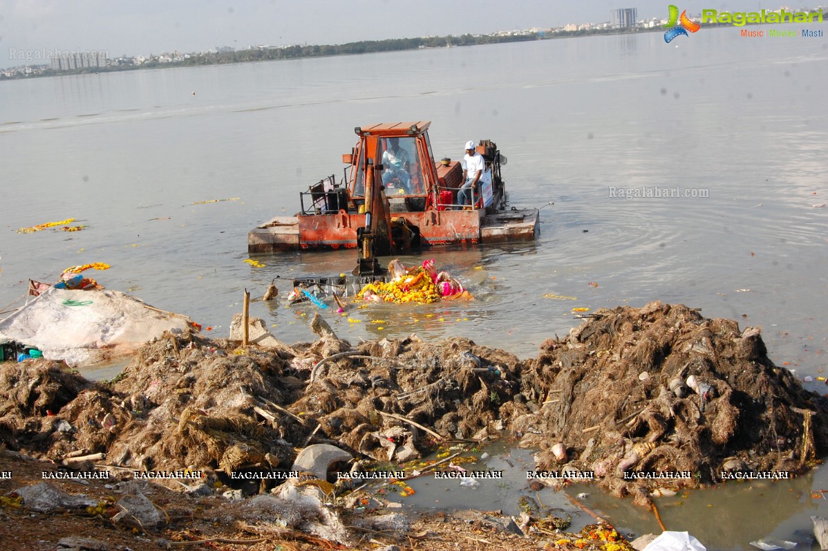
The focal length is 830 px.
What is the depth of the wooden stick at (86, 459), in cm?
766.4
